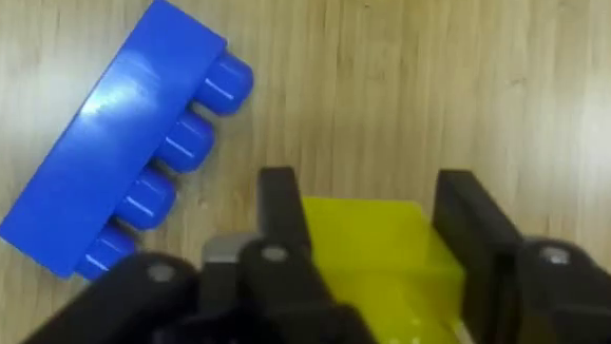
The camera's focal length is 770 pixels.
Pixel <216, 111> or pixel <206, 289>: which one is nearer the camera? pixel <206, 289>
Can you tell how far pixel <196, 53> is from the camera, in centimetres? Leave out the unit. 33.2
distance camera the blue brick seen at <115, 139>
Use centimetres. Leave out the unit. 32.9
Is pixel <88, 292> located more distant from the camera compared to pixel <396, 147>? (yes/no) no
Next, the distance between pixel <196, 53> and the blue brick seen at <115, 139>. Use centimetres. Leave out the unit. 5.2
In this photo, does pixel <264, 72> lie less than 90 centimetres from the point the shot was taken from? (yes/no) yes
